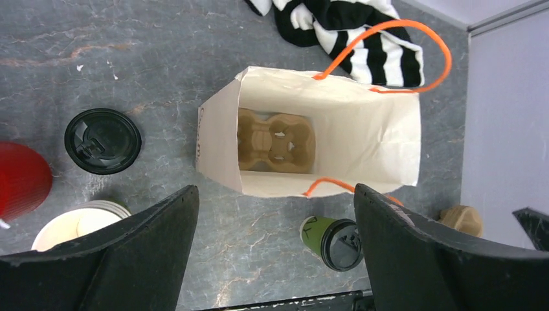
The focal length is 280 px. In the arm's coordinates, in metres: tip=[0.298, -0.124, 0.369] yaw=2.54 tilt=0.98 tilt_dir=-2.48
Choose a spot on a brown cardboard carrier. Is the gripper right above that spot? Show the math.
Brown cardboard carrier: pixel (274, 142)
Going straight down, the gripper lands at: (189, 174)
Gap right in the image ≈ 0.153 m
Gap up in the image ≈ 0.058 m
Image right, in the arm's axes = (cos(yaw), sin(yaw)) = (cos(2.54), sin(2.54)) = (-0.824, 0.566)
Image up, in the arm's axes = (-sin(yaw), cos(yaw)) = (-0.566, -0.824)
Move = gap right * image right + gap up * image up = 0.153 * (-0.824, 0.566) + 0.058 * (-0.566, -0.824) = (-0.159, 0.039) m
Goal = tip + move = (0.298, -0.124) + (-0.159, 0.039) = (0.139, -0.085) m
Distance to move = sqrt((-0.159)^2 + 0.039^2) = 0.164 m
Lined up (within 0.02 m)? 0.164 >= 0.02, so no
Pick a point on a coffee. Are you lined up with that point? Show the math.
Coffee: pixel (333, 240)
Going straight down, the gripper lands at: (189, 174)
Gap right in the image ≈ 0.215 m
Gap up in the image ≈ -0.108 m
Image right, in the arm's axes = (cos(yaw), sin(yaw)) = (cos(2.54), sin(2.54)) = (-0.824, 0.566)
Image up, in the arm's axes = (-sin(yaw), cos(yaw)) = (-0.566, -0.824)
Move = gap right * image right + gap up * image up = 0.215 * (-0.824, 0.566) + (-0.108) * (-0.566, -0.824) = (-0.116, 0.211) m
Goal = tip + move = (0.298, -0.124) + (-0.116, 0.211) = (0.182, 0.087) m
Distance to move = sqrt((-0.116)^2 + 0.211^2) = 0.241 m
Lined up (within 0.02 m)? 0.241 >= 0.02, so no
